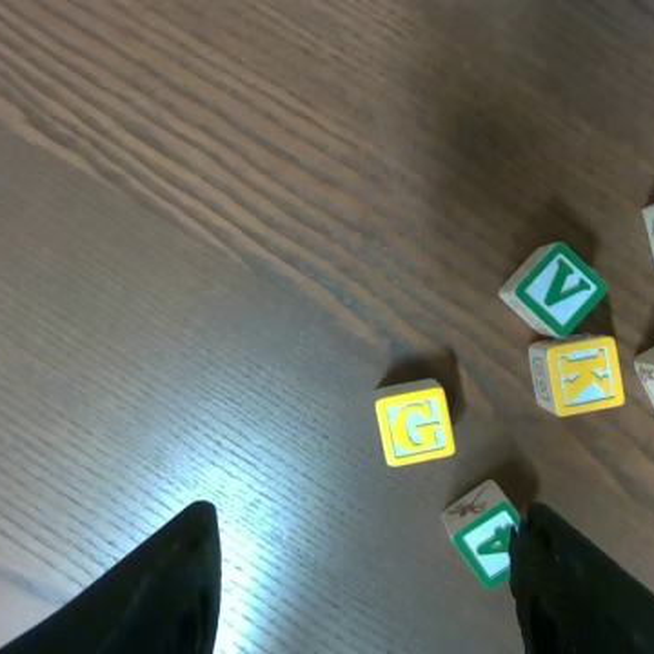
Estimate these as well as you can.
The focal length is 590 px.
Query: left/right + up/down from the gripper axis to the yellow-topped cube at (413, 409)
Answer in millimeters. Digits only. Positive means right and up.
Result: [22, -70]
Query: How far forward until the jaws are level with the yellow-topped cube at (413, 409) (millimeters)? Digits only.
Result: 140
